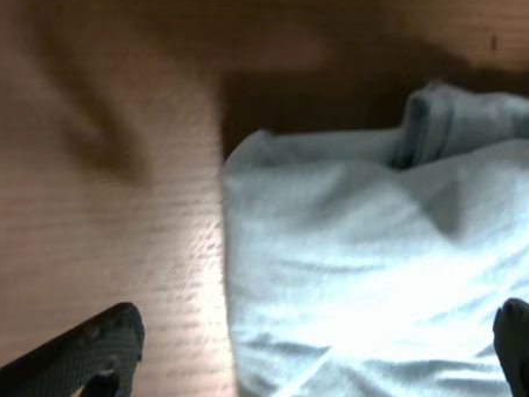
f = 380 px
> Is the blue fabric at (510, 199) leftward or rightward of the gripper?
Hmm, right.
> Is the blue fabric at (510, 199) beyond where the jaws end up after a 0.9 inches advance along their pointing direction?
Yep.
